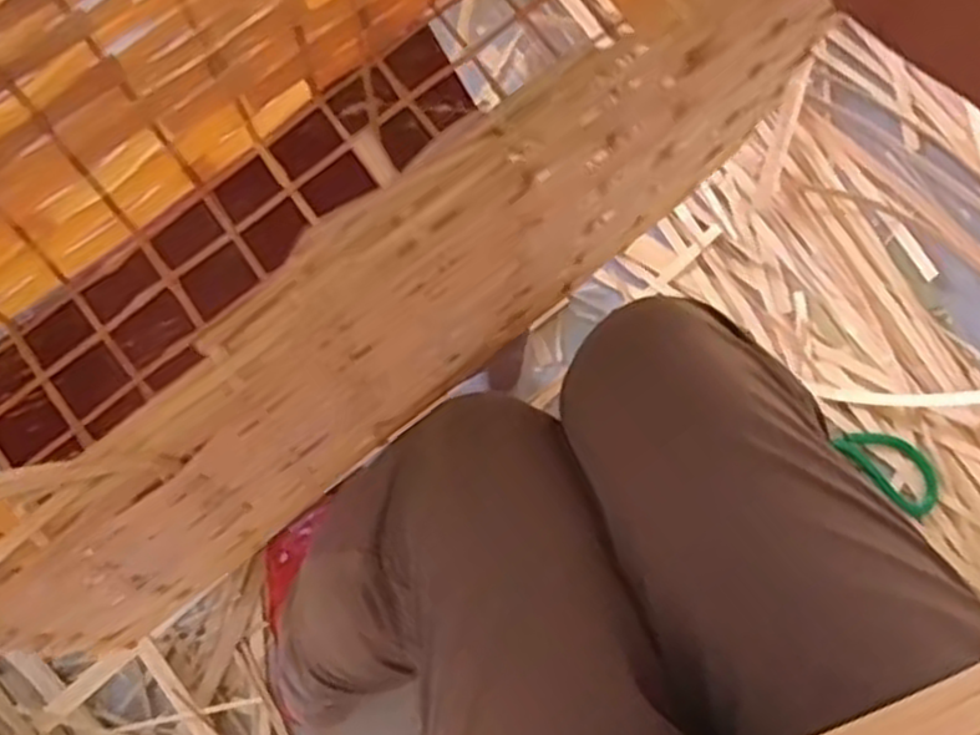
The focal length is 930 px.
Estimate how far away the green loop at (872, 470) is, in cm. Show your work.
Endpoints: (842, 433), (929, 515)
True size: about 10.8 cm
Size in the image = sqrt((929 - 842)^2 + (515 - 433)^2) = 120 px
Distance = focal length * true size / size in the image = 930 * 10.8 / 120 = 83.7 cm
